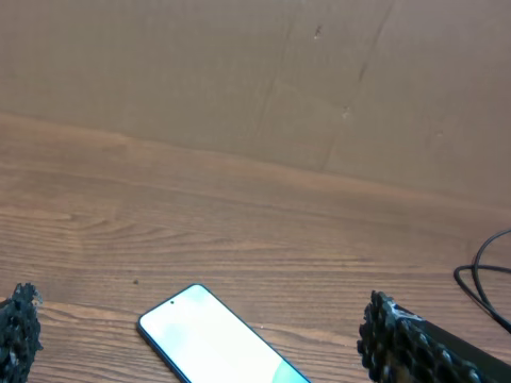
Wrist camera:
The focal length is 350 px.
**Question:** how far forward along the tool axis is the phone seen at (210,347) relative to the finger tips
A. 22.5cm B. 6.4cm C. 12.0cm
**Answer:** C.

**Question:** Tell me the sideways offset of the phone seen at (210,347) relative to the end effector.
**Answer:** 0.5cm right

**Question:** how about the phone seen at (210,347), up or down from the tool axis in the gripper cam?
A. up B. down
**Answer:** B.

